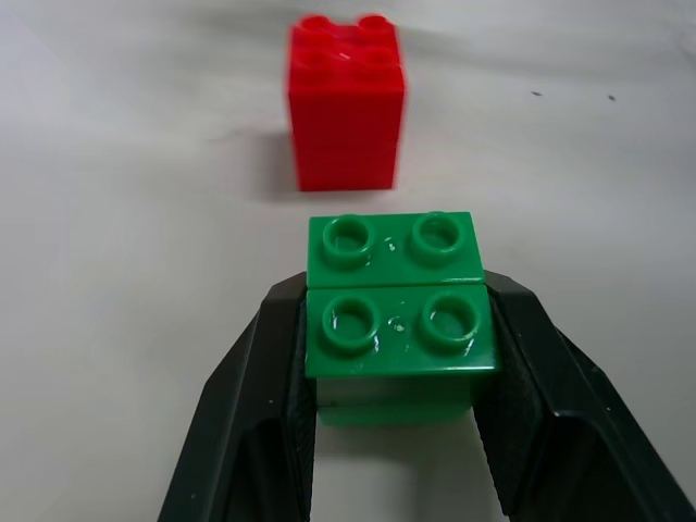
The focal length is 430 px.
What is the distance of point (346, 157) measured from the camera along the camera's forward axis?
12.3 cm

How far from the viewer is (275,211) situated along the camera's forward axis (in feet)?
0.410

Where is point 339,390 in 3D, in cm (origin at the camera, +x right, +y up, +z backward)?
(-0.2, -2.3, -7.6)

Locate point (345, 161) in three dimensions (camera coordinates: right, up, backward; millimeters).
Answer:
(-1, 29, -124)

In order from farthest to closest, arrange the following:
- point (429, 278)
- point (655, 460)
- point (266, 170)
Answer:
point (266, 170)
point (429, 278)
point (655, 460)

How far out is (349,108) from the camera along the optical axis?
0.359ft

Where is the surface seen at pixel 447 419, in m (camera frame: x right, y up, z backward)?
(0.018, -0.029, -0.080)

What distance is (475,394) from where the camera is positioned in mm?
79

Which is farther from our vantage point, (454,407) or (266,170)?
(266,170)

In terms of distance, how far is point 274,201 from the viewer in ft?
0.417

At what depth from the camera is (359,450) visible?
0.264 ft

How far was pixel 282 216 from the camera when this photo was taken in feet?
0.406

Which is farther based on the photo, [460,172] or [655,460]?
[460,172]

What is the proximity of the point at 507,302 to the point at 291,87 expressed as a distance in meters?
0.073

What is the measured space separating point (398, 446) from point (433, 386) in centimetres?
1.5

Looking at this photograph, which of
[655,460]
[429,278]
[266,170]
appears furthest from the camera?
[266,170]

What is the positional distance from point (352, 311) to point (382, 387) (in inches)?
0.57

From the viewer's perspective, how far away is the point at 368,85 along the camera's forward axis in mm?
107

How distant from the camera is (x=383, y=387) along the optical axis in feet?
0.247

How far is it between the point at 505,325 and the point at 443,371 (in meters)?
0.014

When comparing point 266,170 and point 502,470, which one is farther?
point 266,170

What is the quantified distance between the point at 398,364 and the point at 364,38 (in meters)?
0.090
